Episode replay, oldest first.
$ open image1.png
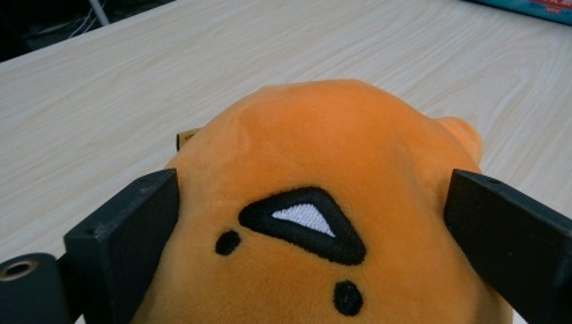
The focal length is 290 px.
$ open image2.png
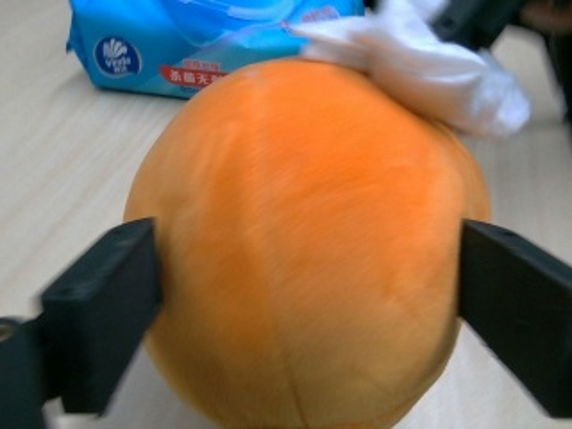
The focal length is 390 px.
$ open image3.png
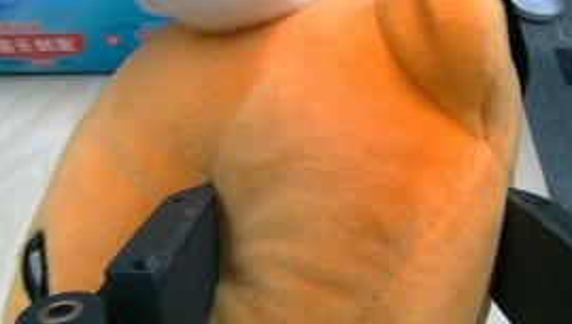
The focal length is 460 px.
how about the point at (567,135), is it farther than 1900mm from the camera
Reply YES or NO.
NO
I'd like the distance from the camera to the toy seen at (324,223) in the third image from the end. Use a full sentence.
The range from the camera to the toy seen at (324,223) in the third image from the end is 76mm.
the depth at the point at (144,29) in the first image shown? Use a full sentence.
From the lens, the point at (144,29) in the first image shown is about 335mm away.
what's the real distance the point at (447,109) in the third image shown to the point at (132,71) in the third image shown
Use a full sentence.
The point at (447,109) in the third image shown and the point at (132,71) in the third image shown sit about 77mm from each other.
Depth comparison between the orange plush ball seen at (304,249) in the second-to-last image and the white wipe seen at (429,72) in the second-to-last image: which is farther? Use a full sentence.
Between the orange plush ball seen at (304,249) in the second-to-last image and the white wipe seen at (429,72) in the second-to-last image, the greater distance from the camera belongs to the white wipe.
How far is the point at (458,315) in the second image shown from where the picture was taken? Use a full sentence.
Looking through the camera, the point at (458,315) in the second image shown is about 91mm away.
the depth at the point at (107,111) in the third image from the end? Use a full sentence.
From the lens, the point at (107,111) in the third image from the end is about 246mm away.
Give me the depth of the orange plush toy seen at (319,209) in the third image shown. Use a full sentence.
The image puts the orange plush toy seen at (319,209) in the third image shown at a depth of 81mm.
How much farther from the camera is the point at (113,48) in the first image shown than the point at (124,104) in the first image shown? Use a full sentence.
Depth-wise, the point at (113,48) in the first image shown exceeds the point at (124,104) in the first image shown by 61mm.
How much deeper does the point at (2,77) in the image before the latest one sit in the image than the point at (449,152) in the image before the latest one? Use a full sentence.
Along the optical axis, the point at (2,77) in the image before the latest one lies beyond the point at (449,152) in the image before the latest one by 200mm.
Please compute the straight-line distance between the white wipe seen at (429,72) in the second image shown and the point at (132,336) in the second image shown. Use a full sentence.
A straight line from the white wipe seen at (429,72) in the second image shown to the point at (132,336) in the second image shown would be 92mm long.
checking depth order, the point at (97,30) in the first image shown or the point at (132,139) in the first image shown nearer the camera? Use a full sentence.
The nearer to the camera, of the point at (97,30) in the first image shown and the point at (132,139) in the first image shown, is the point at (132,139) in the first image shown.
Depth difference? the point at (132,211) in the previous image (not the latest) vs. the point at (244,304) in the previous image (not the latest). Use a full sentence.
The depth gap between the point at (244,304) in the previous image (not the latest) and the farther point at (132,211) in the previous image (not the latest) is 20mm.
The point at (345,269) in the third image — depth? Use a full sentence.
The z-distance from the camera to the point at (345,269) in the third image is 77mm.
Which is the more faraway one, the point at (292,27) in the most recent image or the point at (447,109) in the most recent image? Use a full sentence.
Depth comparison of the point at (292,27) in the most recent image and the point at (447,109) in the most recent image: the farther is the point at (292,27) in the most recent image.
